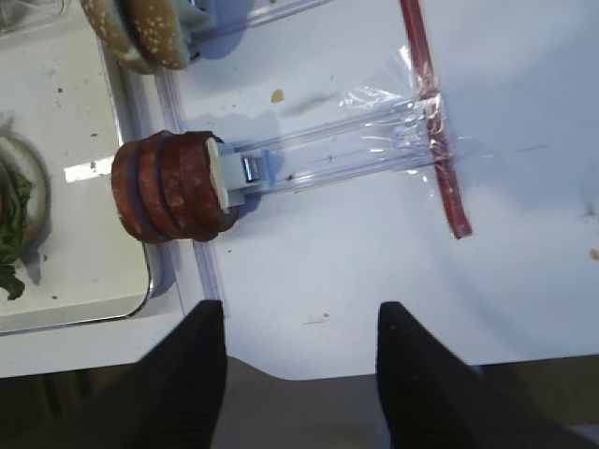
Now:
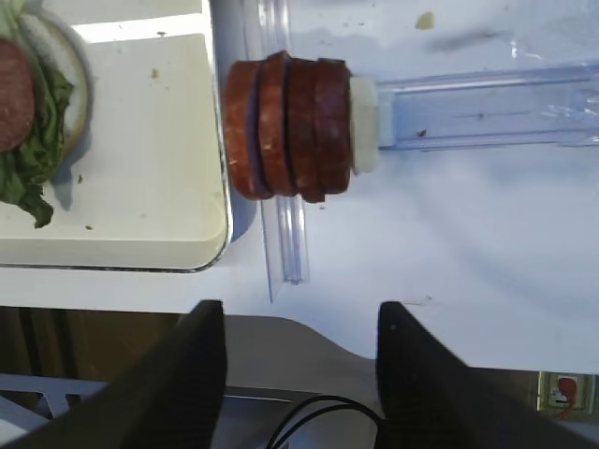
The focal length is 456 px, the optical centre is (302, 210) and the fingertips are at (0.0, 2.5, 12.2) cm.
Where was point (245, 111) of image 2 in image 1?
[124, 174]
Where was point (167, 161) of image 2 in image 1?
[107, 233]
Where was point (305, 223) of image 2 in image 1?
[219, 267]
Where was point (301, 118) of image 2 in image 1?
[170, 174]
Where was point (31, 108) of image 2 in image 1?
[0, 204]
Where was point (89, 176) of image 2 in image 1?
[52, 254]
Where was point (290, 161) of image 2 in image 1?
[168, 208]
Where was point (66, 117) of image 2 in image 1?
[28, 207]
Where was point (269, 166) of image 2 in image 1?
[153, 214]
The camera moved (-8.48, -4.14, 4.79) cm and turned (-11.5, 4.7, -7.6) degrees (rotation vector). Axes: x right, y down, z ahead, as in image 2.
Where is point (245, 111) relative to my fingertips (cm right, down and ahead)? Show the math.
Match in image 1: (124, 174)
Lens distortion: small
With the camera's turn undone = (124, 174) rotated by (11.5, -4.7, 7.6) degrees = (84, 48)
Parallax in x = 84 − 245 = -161 px
Pixels from centre = 84 − 302 = -218 px
Depth = (focal length × move right − pixels from centre × move ahead) / parallax = (456 × (-8.48) − (-218) × 4.79) / (-161) = (-3866.88 − (-1044.22)) / (-161) = -2822.66 / (-161) = 17.5 cm
Right of the camera = (x − centre x) × depth / focal length = (245 − 302) × 17.5 / 456 = -2.2 cm
Down from the camera = (y − centre y) × depth / focal length = (111 − 210) × 17.5 / 456 = -3.8 cm
From the fingertips = (right, down, depth) − fingertips = (-2.2, -3.8, 17.5) − (0.0, 2.5, 12.2) = (-2.2, -6.3, 5.3) cm
Between the fingers? no
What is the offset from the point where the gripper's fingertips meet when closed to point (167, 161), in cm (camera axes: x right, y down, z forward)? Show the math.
Match in image 1: (107, 233)
Lens distortion: small
With the camera's turn undone = (107, 233) rotated by (11.5, -4.7, 7.6) degrees = (62, 110)
Parallax in x = 62 − 167 = -105 px
Pixels from centre = 62 − 302 = -240 px
Depth = (focal length × move right − pixels from centre × move ahead) / parallax = (456 × (-8.48) − (-240) × 4.79) / (-105) = (-3866.88 − (-1149.6)) / (-105) = -2717.28 / (-105) = 25.9 cm
Right of the camera = (x − centre x) × depth / focal length = (167 − 302) × 25.9 / 456 = -7.7 cm
Down from the camera = (y − centre y) × depth / focal length = (161 − 210) × 25.9 / 456 = -2.8 cm
From the fingertips = (right, down, depth) − fingertips = (-7.7, -2.8, 25.9) − (0.0, 2.5, 12.2) = (-7.7, -5.3, 13.7) cm
Between the fingers? no
